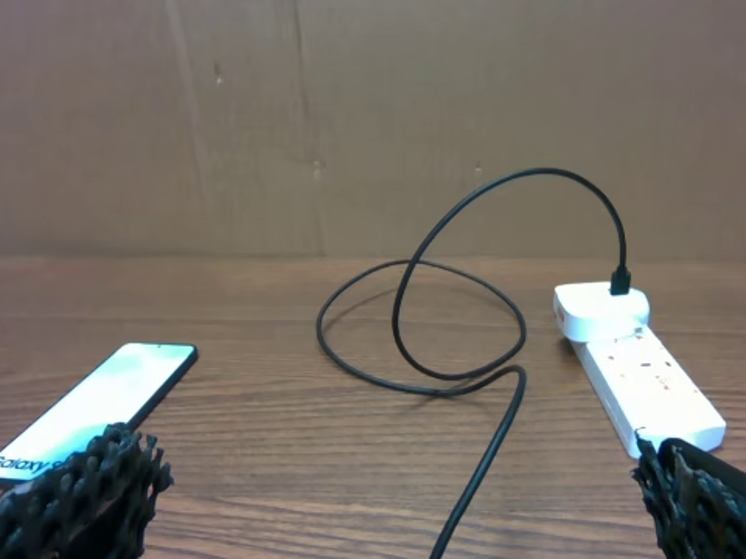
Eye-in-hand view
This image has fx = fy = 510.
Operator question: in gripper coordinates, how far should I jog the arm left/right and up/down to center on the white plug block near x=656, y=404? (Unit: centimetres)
Go 16.5 cm to the right and 14.6 cm down.

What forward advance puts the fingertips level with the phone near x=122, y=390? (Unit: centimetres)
Approx. 25.0 cm.

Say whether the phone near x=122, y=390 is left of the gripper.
Yes

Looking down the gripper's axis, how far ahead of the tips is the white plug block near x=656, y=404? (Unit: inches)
Around 7.9 in to go.

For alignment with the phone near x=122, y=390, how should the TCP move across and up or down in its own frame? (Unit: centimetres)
The in-plane displacement from the gripper axis to the phone near x=122, y=390 amounts to 22.9 cm to the left and 17.5 cm down.

